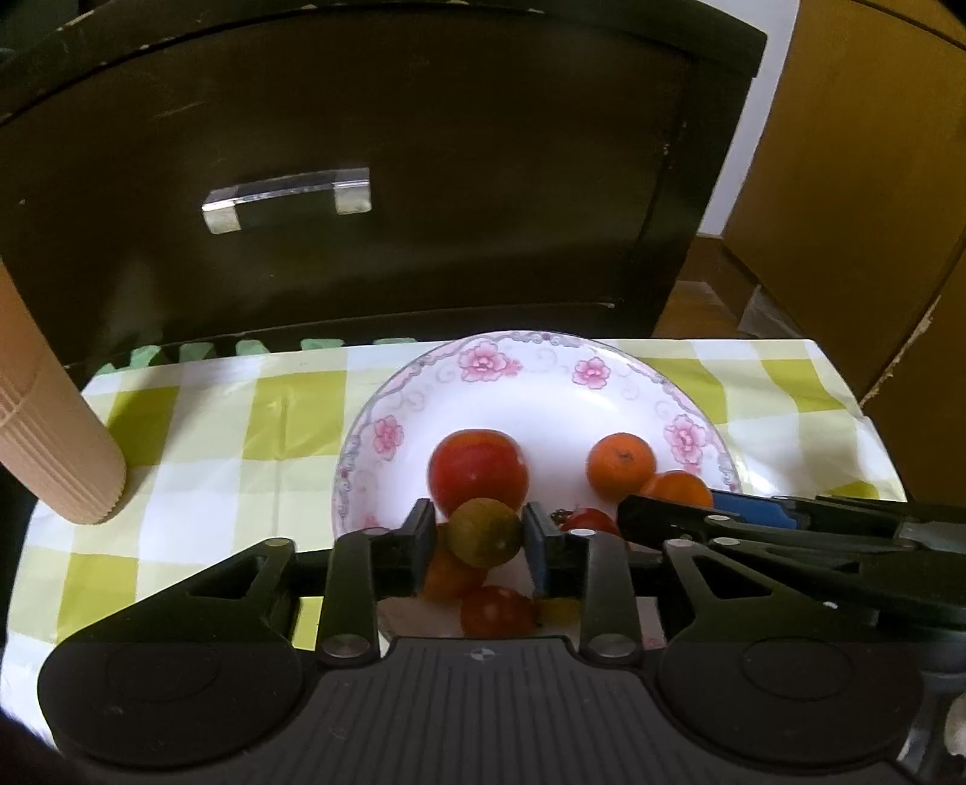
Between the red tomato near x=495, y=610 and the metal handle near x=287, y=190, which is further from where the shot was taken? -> metal handle
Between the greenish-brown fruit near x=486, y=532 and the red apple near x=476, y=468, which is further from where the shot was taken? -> red apple
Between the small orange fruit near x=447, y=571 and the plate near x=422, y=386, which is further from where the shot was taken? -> plate
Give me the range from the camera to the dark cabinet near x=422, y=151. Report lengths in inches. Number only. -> 8.4
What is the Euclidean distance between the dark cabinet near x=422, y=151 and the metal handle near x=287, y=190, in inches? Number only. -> 2.9
